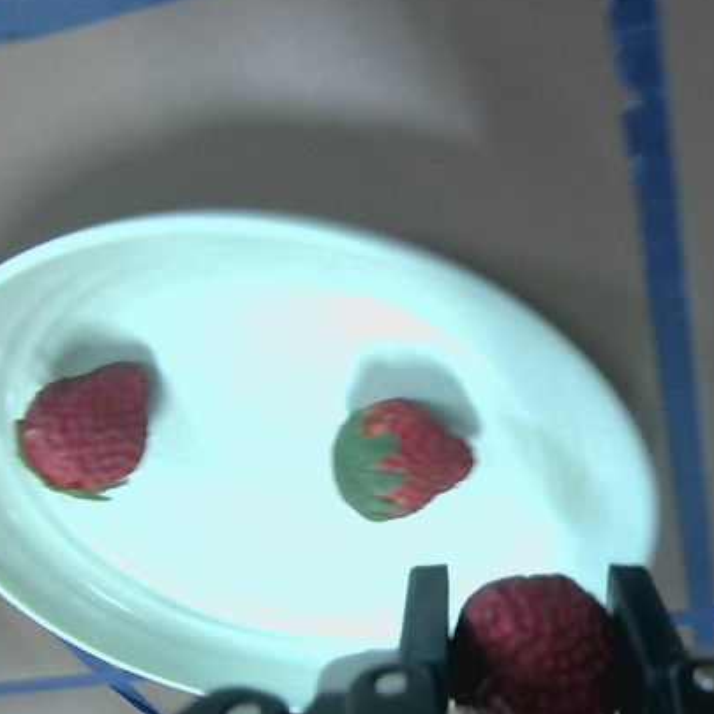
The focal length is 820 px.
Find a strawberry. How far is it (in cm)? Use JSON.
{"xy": [397, 455], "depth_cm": 20.1}
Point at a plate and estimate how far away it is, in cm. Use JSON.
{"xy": [221, 570], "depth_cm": 27.0}
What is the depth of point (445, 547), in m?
0.26
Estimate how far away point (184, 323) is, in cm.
20.3
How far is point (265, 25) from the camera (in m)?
0.16
